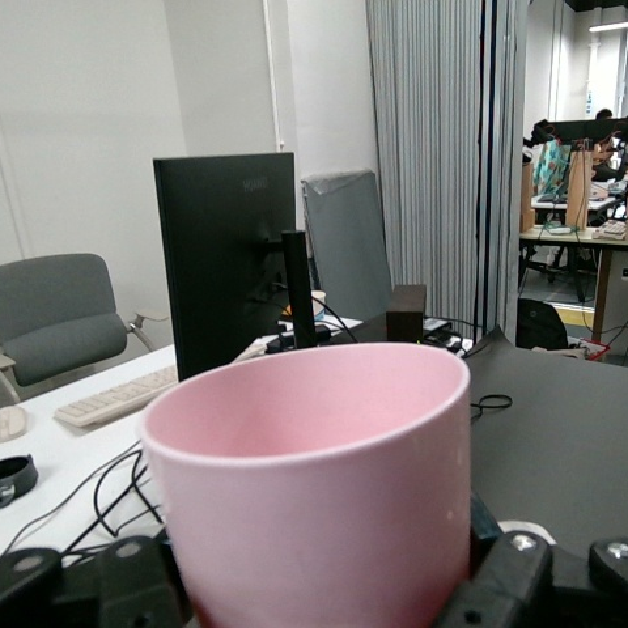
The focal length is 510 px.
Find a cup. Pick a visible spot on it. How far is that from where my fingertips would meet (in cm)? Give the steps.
Where the fingertips would meet: at (342, 511), depth ≈ 16.4 cm
Cup: at (310, 467), depth ≈ 8.9 cm
Forward = object depth - fingertip depth = 8.9 - 16.4 = -7.5 cm
Right of the fingertips ≈ -0.1 cm
Down from the fingertips ≈ -3.6 cm
Total distance = √(forward² + right² + down²) = √((-7.5)² + (-0.1)² + (-3.6)²) = 8.3 cm
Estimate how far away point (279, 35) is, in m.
2.01
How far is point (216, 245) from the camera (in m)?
0.75
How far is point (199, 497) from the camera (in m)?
0.09
